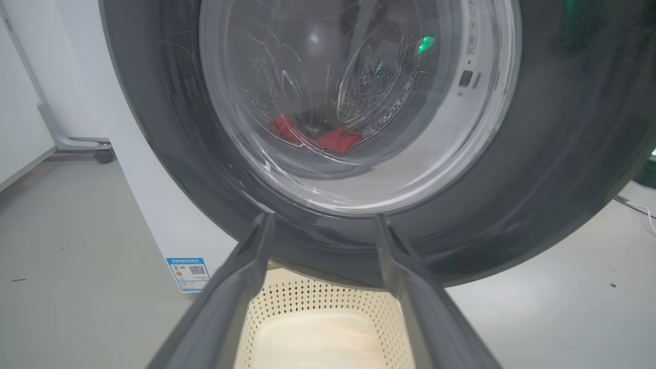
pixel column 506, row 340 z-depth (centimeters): 45.4
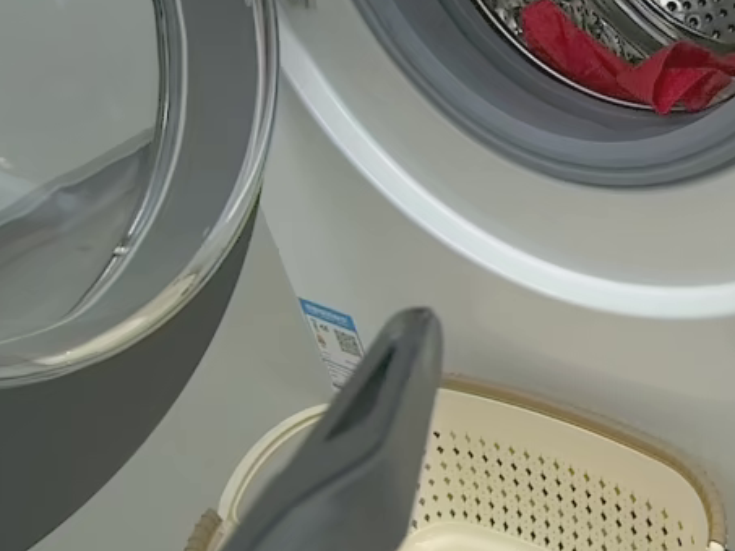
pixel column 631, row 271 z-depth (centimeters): 42.7
